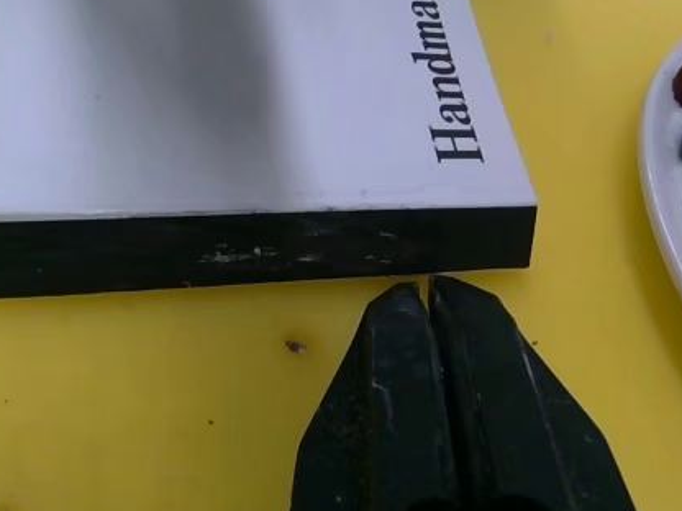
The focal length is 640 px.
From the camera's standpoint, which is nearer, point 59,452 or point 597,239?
point 59,452

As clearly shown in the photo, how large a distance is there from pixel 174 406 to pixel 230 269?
0.020 m

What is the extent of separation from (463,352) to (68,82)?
6.8 cm

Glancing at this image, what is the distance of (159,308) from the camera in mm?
93

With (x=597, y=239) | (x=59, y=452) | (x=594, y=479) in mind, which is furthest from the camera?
(x=597, y=239)

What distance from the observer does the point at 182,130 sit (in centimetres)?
9.3

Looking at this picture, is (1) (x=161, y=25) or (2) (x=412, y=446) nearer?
(2) (x=412, y=446)

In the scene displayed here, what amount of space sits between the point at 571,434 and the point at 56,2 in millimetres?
96

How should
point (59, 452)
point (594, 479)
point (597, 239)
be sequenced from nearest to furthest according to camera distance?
point (594, 479)
point (59, 452)
point (597, 239)

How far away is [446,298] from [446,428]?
0.028m

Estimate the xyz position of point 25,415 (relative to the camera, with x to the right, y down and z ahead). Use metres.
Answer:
(-0.040, 0.020, 0.083)

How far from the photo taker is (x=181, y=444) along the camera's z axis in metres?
0.086

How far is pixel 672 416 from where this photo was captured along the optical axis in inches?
4.12

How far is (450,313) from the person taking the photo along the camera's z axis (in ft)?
0.288

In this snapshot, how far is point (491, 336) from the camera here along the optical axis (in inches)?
3.21

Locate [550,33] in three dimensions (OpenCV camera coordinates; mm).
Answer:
(48, -50, 139)

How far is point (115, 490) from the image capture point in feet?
0.268

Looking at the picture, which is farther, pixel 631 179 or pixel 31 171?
pixel 631 179

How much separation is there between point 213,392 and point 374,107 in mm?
51

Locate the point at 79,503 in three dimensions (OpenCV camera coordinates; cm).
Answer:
(-3.2, 3.1, 8.0)

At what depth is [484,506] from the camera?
60mm

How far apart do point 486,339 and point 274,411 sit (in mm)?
31

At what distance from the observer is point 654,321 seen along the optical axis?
0.112 metres
